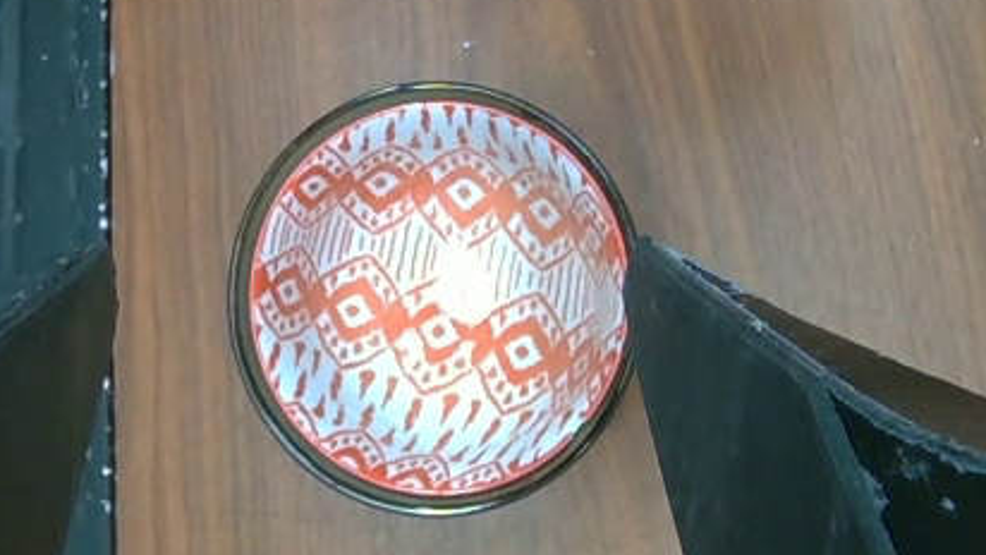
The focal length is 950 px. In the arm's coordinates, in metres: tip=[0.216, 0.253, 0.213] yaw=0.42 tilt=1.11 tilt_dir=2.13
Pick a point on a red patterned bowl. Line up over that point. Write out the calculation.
Red patterned bowl: pixel (429, 269)
Going straight down, the gripper lands at: (512, 314)
Offset right in the image ≈ -0.028 m
Offset up in the image ≈ 0.016 m
Image right, in the arm's axes = (cos(yaw), sin(yaw)) = (cos(0.42), sin(0.42)) = (0.913, 0.408)
Image up, in the arm's axes = (-sin(yaw), cos(yaw)) = (-0.408, 0.913)
Move = offset right × image right + offset up × image up = -0.028 × (0.913, 0.408) + 0.016 × (-0.408, 0.913) = (-0.032, 0.003) m
Target = tip + move = (0.216, 0.253) + (-0.032, 0.003) = (0.184, 0.256) m
Length of the move = √((-0.032)² + 0.003²) = 0.032 m
Lined up before moving (within 0.02 m)? 0.032 ≥ 0.02, so no
